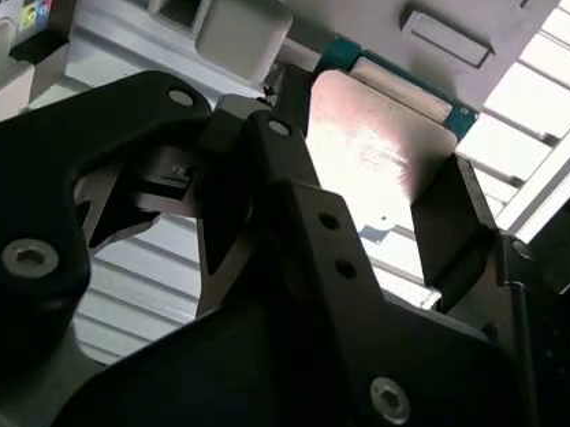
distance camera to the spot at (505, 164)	0.374 m
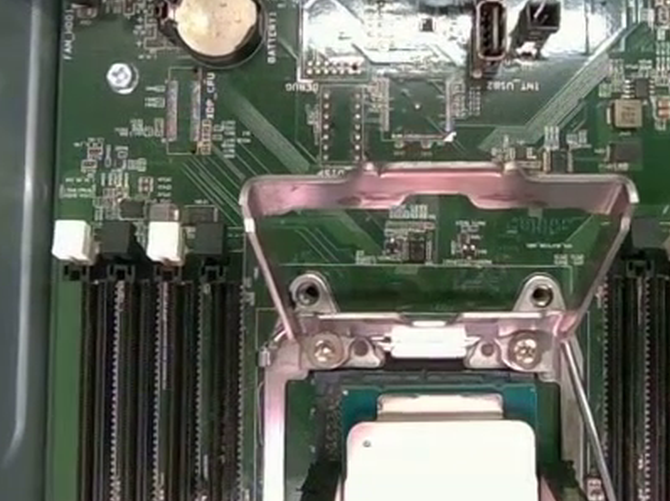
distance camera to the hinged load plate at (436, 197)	0.161 m
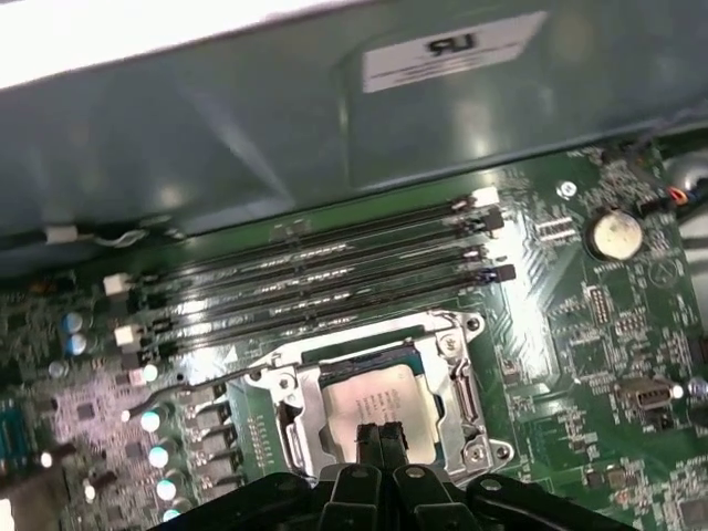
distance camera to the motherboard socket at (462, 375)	0.181 m
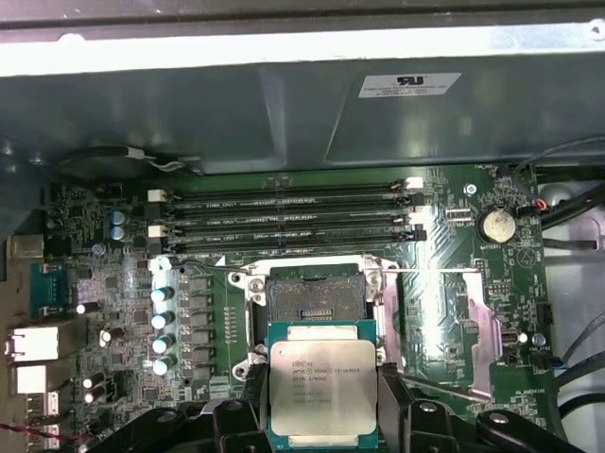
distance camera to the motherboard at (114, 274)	0.225 m
